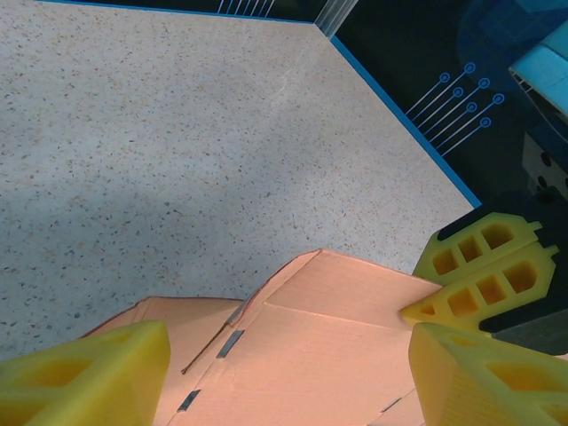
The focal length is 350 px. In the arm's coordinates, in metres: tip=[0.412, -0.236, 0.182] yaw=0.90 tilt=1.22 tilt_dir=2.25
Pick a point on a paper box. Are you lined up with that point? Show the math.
Paper box: at (311, 352)
Spot straight below the gripper: (146, 421)
Offset right in the image ≈ 0.046 m
Offset up in the image ≈ 0.019 m
Image right, in the arm's axes = (cos(yaw), sin(yaw)) = (cos(0.90), sin(0.90)) = (0.622, 0.783)
Image up, in the arm's axes = (-sin(yaw), cos(yaw)) = (-0.783, 0.622)
Move = offset right × image right + offset up × image up = 0.046 × (0.622, 0.783) + 0.019 × (-0.783, 0.622) = (0.014, 0.048) m
Target = tip + move = (0.412, -0.236) + (0.014, 0.048) = (0.426, -0.188) m
Length of the move = √(0.014² + 0.048²) = 0.050 m
Lined up (within 0.02 m)? 0.050 ≥ 0.02, so no
